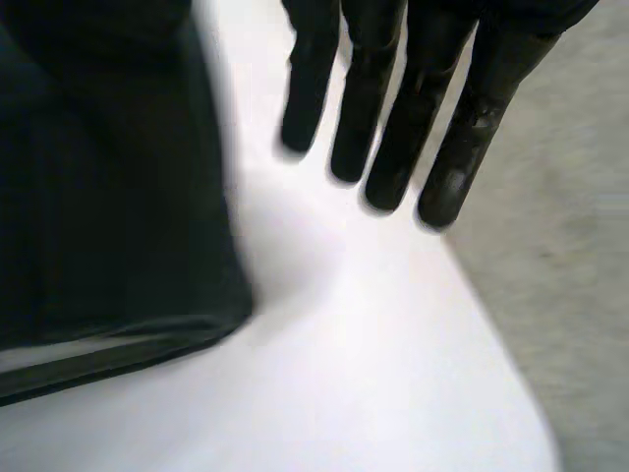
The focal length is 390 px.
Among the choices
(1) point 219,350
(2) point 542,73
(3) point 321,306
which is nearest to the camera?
(1) point 219,350

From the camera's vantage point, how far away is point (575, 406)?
0.517m

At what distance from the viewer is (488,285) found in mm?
549

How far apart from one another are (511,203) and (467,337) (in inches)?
7.44

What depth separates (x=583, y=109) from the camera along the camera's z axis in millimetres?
459

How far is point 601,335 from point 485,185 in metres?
0.240

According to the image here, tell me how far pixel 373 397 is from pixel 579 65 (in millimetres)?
447

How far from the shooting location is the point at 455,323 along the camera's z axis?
1.572 ft

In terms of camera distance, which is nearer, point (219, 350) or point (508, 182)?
point (219, 350)

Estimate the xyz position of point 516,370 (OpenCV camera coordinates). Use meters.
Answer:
(0.291, 0.195, 0.545)

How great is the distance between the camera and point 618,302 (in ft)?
1.551

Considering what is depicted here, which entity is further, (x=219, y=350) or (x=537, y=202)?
(x=537, y=202)

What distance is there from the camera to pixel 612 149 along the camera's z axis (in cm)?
45.1

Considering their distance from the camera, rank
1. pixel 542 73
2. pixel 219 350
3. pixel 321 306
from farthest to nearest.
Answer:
pixel 542 73, pixel 321 306, pixel 219 350

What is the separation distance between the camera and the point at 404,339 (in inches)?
15.45

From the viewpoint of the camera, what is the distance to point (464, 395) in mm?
427

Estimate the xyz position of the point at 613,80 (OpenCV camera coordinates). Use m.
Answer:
(0.347, -0.175, 0.440)

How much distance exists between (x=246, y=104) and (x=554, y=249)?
42.7 centimetres

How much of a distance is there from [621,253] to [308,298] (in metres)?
0.404

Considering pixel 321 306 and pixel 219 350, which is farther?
pixel 321 306

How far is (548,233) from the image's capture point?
0.499m

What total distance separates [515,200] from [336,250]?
293 millimetres

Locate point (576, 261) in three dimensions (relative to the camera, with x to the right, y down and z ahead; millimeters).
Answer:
(338, 36, 489)
